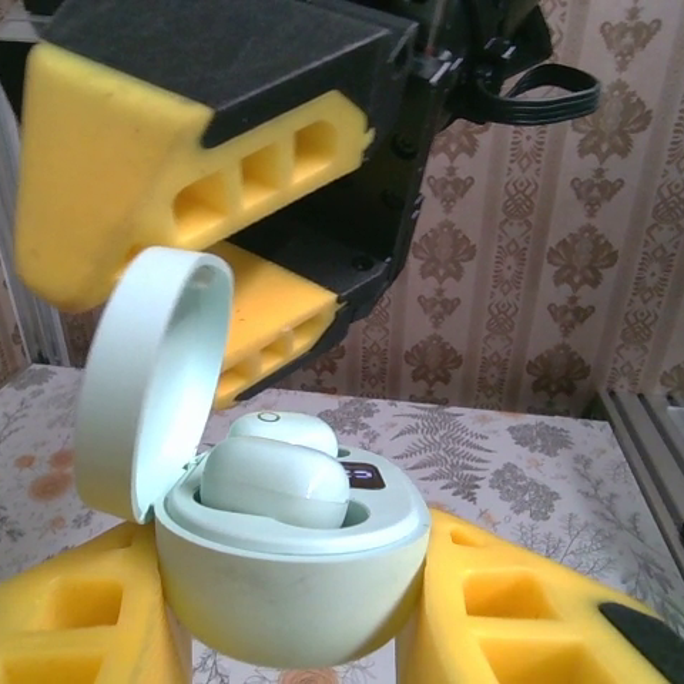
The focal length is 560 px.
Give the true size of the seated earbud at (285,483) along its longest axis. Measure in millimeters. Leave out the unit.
20
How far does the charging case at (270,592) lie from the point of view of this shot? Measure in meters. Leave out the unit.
0.063
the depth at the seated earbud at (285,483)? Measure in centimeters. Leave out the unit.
7.0
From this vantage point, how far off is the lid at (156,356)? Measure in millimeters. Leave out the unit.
62
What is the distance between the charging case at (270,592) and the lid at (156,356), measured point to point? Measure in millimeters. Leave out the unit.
30
